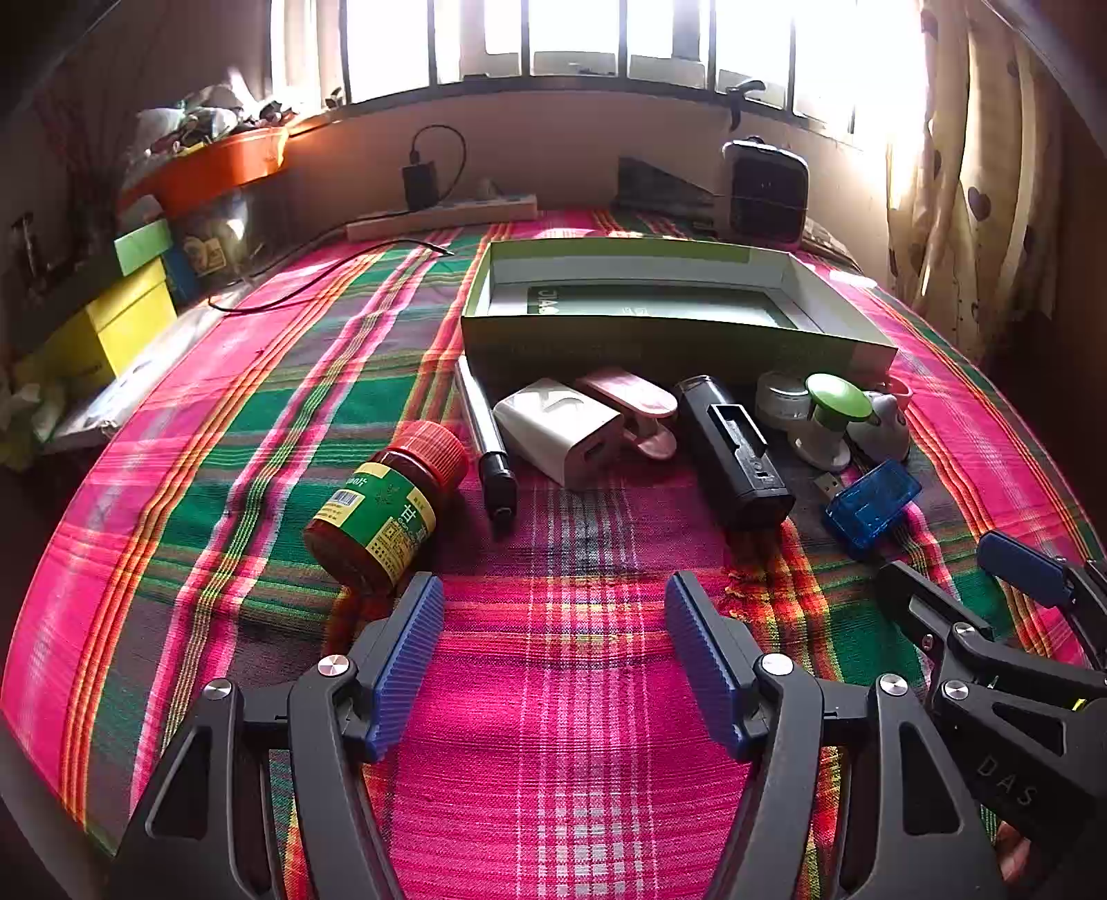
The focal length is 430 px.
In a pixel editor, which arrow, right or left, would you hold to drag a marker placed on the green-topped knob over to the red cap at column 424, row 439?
Left
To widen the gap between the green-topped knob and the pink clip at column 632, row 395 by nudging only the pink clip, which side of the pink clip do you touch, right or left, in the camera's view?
Right
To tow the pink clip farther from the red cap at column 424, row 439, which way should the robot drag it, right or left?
Right
